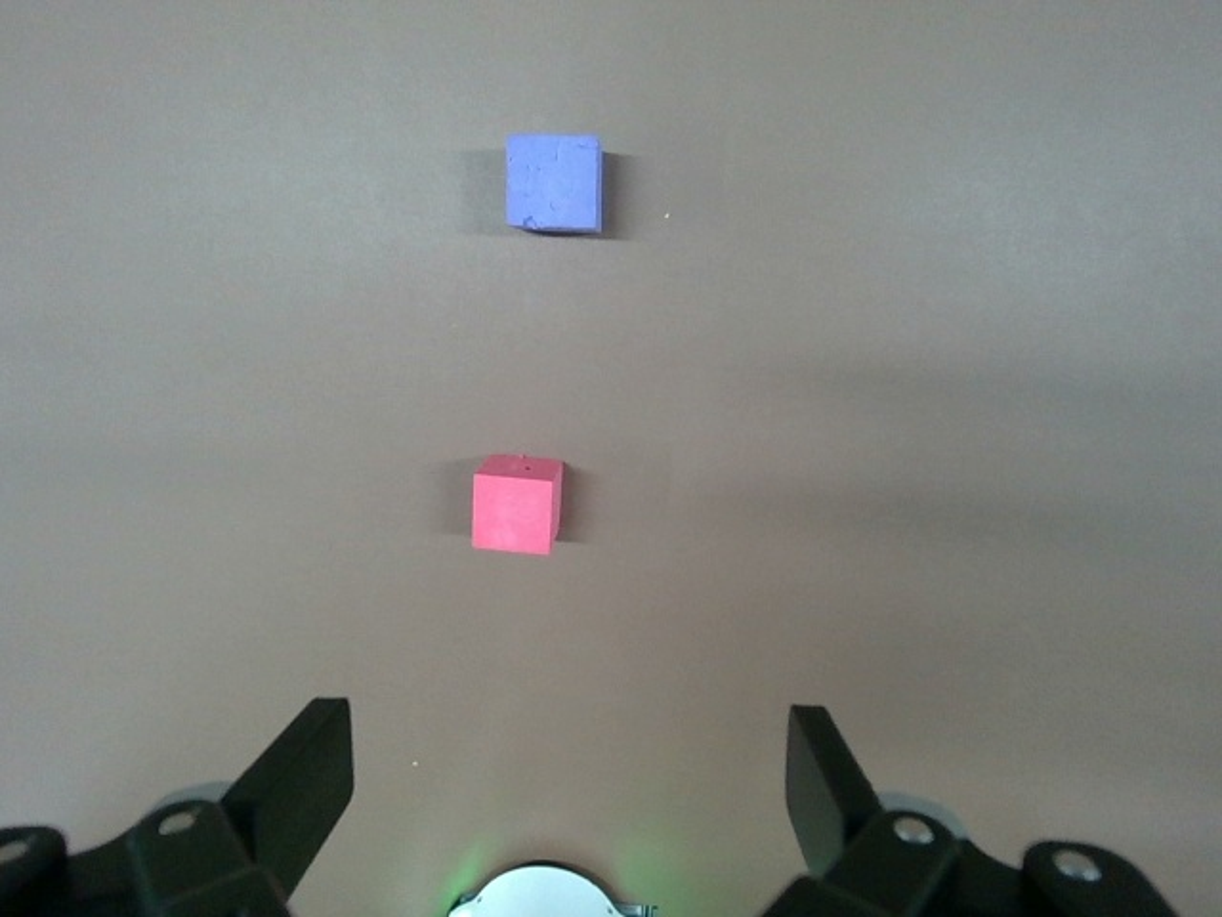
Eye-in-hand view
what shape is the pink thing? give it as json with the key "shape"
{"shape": "cube"}
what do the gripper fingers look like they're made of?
they look like black plastic or painted metal, though it's hard to be certain which.
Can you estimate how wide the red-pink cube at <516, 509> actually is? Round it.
~3 inches.
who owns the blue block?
i can't tell who owns it from a photo.
